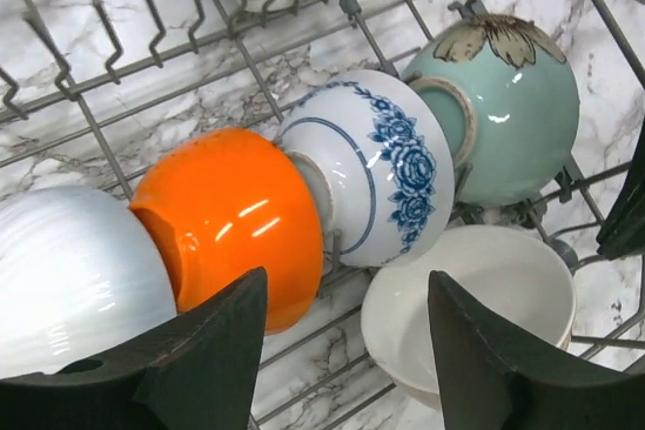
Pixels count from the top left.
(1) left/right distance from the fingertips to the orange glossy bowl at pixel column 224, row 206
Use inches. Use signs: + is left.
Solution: +2.3
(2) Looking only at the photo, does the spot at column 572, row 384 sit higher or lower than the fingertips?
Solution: lower
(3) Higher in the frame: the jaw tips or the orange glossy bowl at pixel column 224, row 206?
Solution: the orange glossy bowl at pixel column 224, row 206
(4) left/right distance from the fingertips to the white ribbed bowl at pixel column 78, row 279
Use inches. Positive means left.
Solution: +4.2
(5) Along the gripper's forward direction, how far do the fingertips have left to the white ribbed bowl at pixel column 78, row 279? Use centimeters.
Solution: 1.7
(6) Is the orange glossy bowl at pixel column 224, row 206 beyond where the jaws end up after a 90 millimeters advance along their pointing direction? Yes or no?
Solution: no
